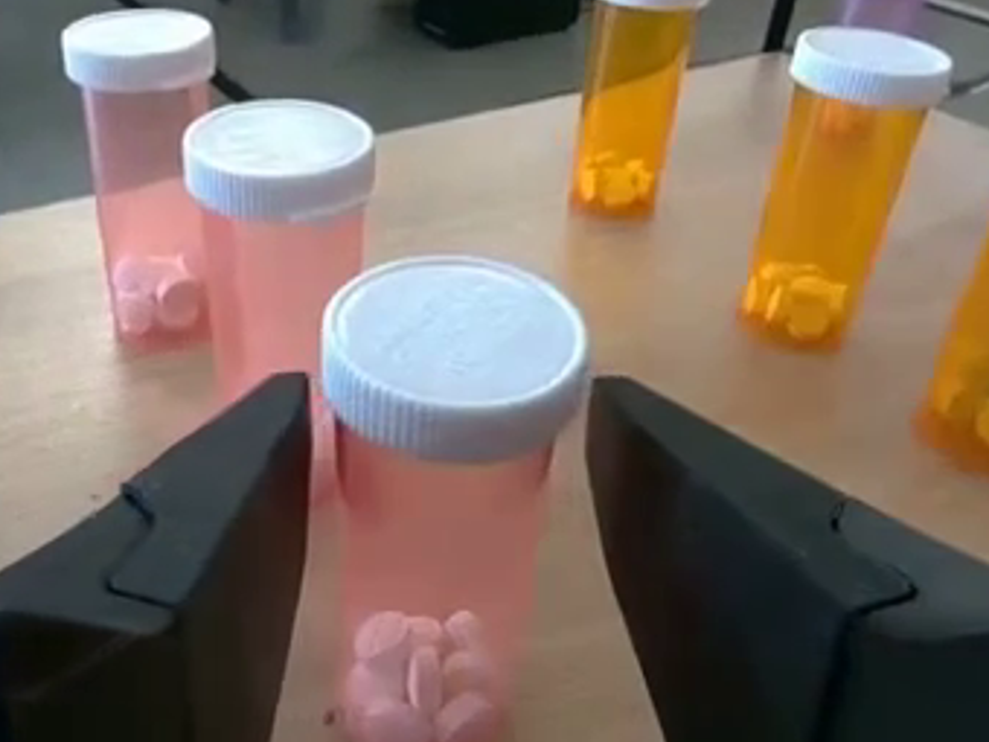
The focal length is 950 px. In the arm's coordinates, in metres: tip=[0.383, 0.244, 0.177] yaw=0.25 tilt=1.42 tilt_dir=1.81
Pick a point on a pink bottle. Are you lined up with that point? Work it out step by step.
Pink bottle: pixel (446, 499)
Where the gripper would land if it went straight down: (468, 422)
Error right in the picture ≈ -0.003 m
Error up in the picture ≈ -0.018 m
Picture right, in the arm's axes = (cos(yaw), sin(yaw)) = (cos(0.25), sin(0.25)) = (0.969, 0.247)
Picture up, in the arm's axes = (-sin(yaw), cos(yaw)) = (-0.247, 0.969)
Move = error right × picture right + error up × picture up = -0.003 × (0.969, 0.247) + (-0.018) × (-0.247, 0.969) = (0.002, -0.018) m
New position = tip + move = (0.383, 0.244) + (0.002, -0.018) = (0.385, 0.226) m
Distance to move = √(0.002² + (-0.018)²) = 0.018 m
Lined up (within 0.02 m)? 0.018 < 0.02, so yes
